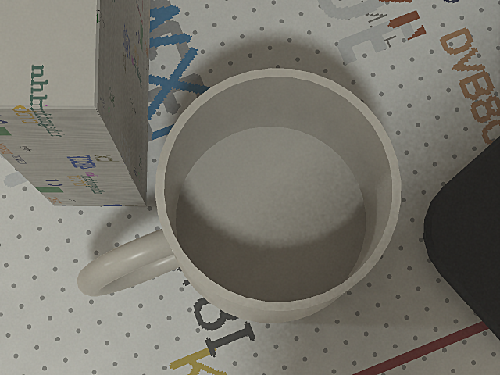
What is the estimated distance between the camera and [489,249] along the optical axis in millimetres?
476

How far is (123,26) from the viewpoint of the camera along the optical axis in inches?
14.98

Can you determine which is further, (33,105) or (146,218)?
(146,218)

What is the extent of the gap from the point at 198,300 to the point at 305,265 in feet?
0.15

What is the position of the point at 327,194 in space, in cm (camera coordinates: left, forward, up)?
(-3.2, 48.5, -0.3)

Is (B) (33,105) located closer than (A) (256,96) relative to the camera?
Yes

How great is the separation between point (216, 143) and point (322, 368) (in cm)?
10.2

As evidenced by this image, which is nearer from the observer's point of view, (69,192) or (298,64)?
(69,192)

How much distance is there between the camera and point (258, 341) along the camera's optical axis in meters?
0.48

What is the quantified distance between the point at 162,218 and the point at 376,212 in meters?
0.09

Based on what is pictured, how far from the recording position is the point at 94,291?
42.5cm

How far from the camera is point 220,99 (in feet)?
1.37

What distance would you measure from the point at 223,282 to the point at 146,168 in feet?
0.18

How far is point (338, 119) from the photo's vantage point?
17.31 inches

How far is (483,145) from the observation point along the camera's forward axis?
0.49 meters

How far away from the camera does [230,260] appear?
0.48 m

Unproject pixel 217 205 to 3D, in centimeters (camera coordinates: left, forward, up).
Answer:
(1.3, 48.4, -0.8)

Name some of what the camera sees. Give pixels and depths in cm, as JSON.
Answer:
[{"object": "mug", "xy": [266, 198], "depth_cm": 48.5}]
